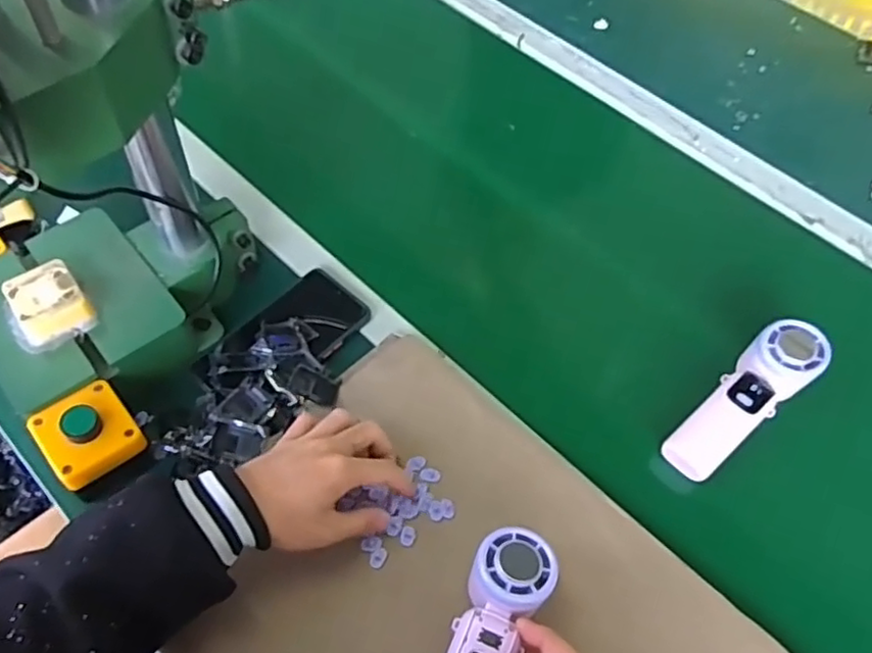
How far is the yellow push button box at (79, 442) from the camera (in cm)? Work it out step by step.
Edges: (44, 459), (127, 410)
Physical size ~ 7.6 cm
Size in pixels = sqrt((127 - 44)**2 + (459 - 410)**2) = 96 px
Focal length ~ 660 px
Distance = focal length * physical size / size in pixels = 660 * 7.6 / 96 = 52.2 cm
